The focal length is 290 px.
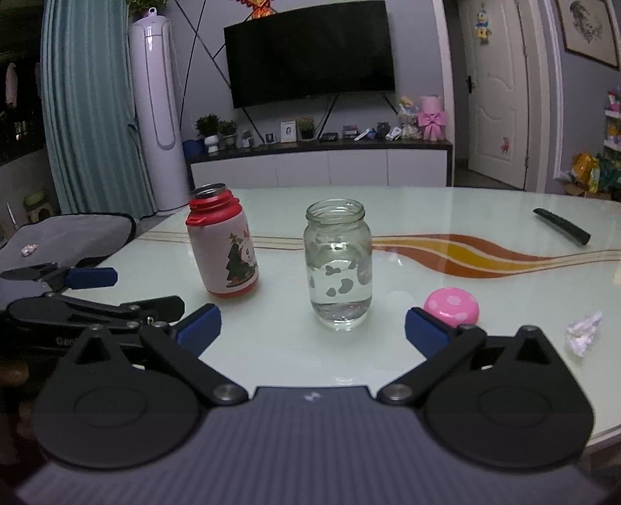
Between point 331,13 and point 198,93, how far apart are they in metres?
1.304

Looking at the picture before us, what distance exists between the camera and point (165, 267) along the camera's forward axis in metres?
0.455

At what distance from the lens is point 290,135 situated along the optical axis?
2.069m

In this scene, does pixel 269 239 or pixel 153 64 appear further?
pixel 153 64

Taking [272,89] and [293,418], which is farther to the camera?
[272,89]

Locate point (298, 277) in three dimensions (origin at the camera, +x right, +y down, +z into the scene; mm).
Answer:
(-19, 49, 392)

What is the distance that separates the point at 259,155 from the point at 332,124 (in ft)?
1.884

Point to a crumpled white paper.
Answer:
(583,337)

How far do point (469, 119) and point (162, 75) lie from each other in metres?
2.842

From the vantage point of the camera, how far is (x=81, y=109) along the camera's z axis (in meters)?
1.446

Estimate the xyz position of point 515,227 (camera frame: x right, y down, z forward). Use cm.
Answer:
(38.2, -2.5, 44.2)

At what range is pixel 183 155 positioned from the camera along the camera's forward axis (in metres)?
2.209

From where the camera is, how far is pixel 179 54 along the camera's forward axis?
1.999m

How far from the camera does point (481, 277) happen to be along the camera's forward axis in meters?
0.334

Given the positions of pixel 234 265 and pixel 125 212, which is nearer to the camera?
pixel 234 265

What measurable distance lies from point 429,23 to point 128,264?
2.133 m

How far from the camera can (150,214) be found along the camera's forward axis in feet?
7.504

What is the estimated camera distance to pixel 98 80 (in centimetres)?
151.9
